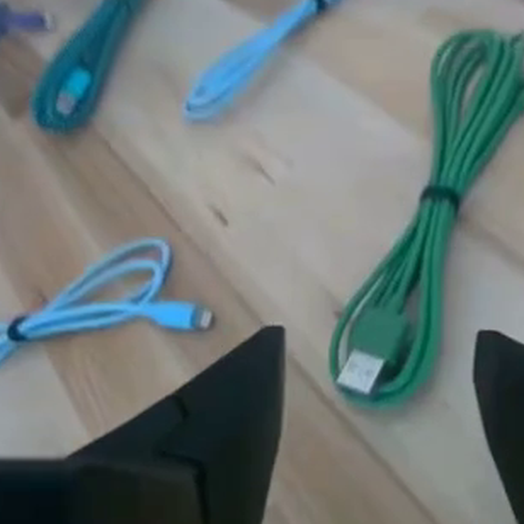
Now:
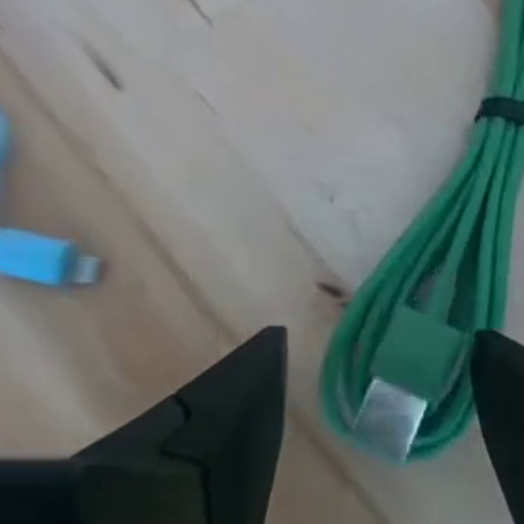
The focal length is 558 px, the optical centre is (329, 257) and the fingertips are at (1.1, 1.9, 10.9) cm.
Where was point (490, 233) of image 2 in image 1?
[427, 260]
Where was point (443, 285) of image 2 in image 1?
[400, 296]
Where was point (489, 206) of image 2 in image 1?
[425, 247]
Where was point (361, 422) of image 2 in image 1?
[343, 380]
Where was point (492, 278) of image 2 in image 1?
[429, 284]
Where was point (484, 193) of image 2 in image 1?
[421, 240]
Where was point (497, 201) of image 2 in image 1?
[430, 243]
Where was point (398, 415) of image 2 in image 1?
[366, 370]
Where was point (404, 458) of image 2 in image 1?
[375, 399]
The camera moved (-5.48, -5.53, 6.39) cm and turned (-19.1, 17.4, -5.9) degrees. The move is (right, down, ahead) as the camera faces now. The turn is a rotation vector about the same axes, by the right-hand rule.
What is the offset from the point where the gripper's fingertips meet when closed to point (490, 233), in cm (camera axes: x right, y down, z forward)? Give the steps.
Same point in image 1: (427, 260)
Lens distortion: small
Without the rotation = (427, 260) rotated by (19.1, -17.4, 5.9) degrees = (265, 68)
Shift in x = 265 - 490 = -225 px
Pixels from centre = 265 - 329 = -64 px
Depth = (focal length * move right - pixels from centre * move ahead) / shift = (558 * (-5.48) - (-64) * 6.39) / (-225) = (-3057.84 - (-408.96)) / (-225) = -2648.88 / (-225) = 11.8 cm
Right of the camera = (x - centre x) * depth / focal length = (490 - 329) * 11.8 / 558 = 3.4 cm
Down from the camera = (y - centre y) * depth / focal length = (233 - 257) * 11.8 / 558 = -0.5 cm
From the fingertips = (right, down, depth) - fingertips = (3.4, -0.5, 11.8) - (1.1, 1.9, 10.9) = (2.3, -2.4, 0.9) cm
If I closed now, would that point be between the fingertips? no
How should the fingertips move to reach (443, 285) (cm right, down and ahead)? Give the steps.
Same point in image 1: (400, 296)
Lens distortion: small
Without the rotation = (400, 296) rotated by (19.1, -17.4, 5.9) degrees = (233, 103)
Shift in x = 233 - 443 = -210 px
Pixels from centre = 233 - 329 = -96 px
Depth = (focal length * move right - pixels from centre * move ahead) / shift = (558 * (-5.48) - (-96) * 6.39) / (-210) = (-3057.84 - (-613.44)) / (-210) = -2444.4 / (-210) = 11.6 cm
Right of the camera = (x - centre x) * depth / focal length = (443 - 329) * 11.6 / 558 = 2.4 cm
Down from the camera = (y - centre y) * depth / focal length = (285 - 257) * 11.6 / 558 = 0.6 cm
From the fingertips = (right, down, depth) - fingertips = (2.4, 0.6, 11.6) - (1.1, 1.9, 10.9) = (1.3, -1.3, 0.7) cm
If I closed now, would that point be between the fingertips? maybe
